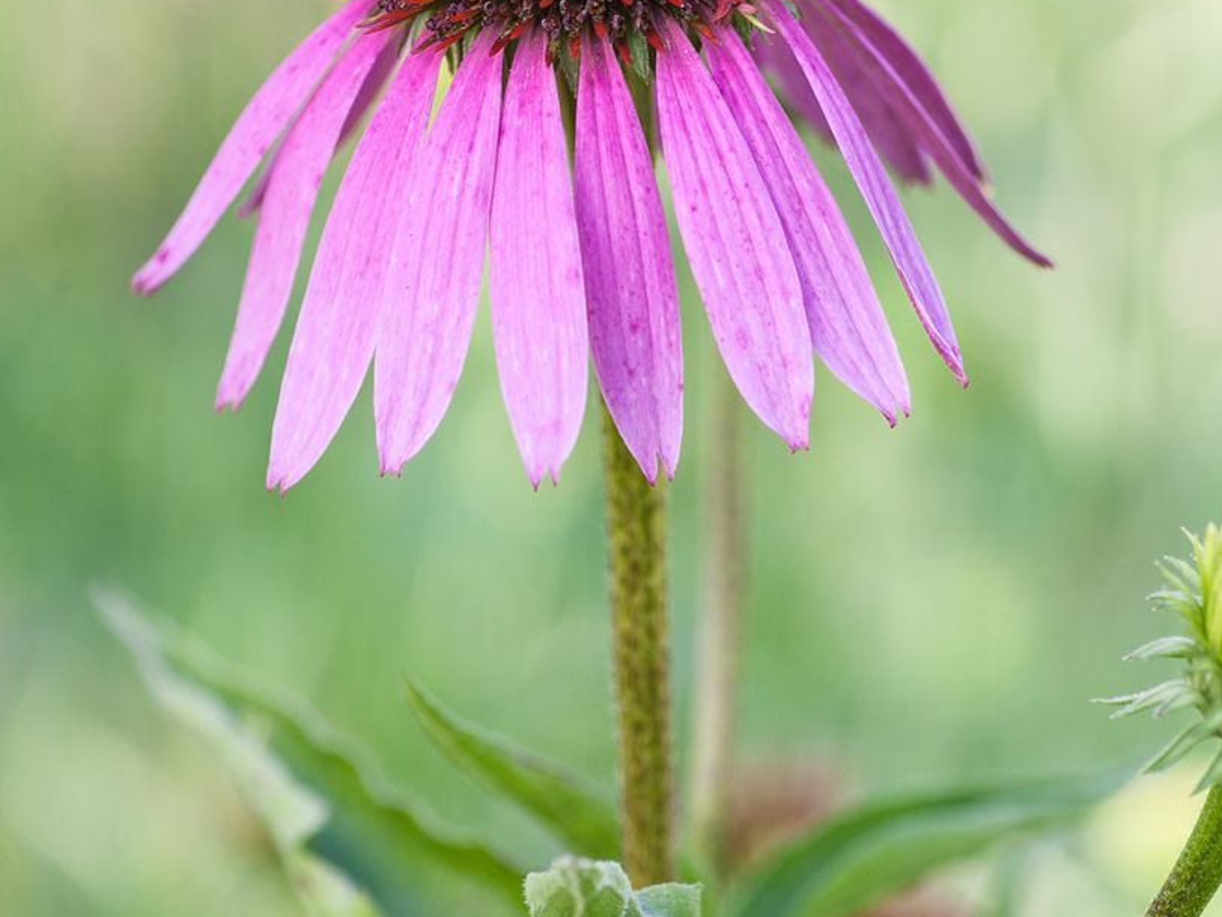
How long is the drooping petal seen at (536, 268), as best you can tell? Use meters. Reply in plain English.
The physical length of the drooping petal seen at (536, 268) comes to roughly 0.029 metres.
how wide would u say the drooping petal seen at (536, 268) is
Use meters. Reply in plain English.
The real-world width of the drooping petal seen at (536, 268) is close to 0.006 metres.
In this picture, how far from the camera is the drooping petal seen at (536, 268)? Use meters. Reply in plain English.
The range from the camera to the drooping petal seen at (536, 268) is 0.177 metres.
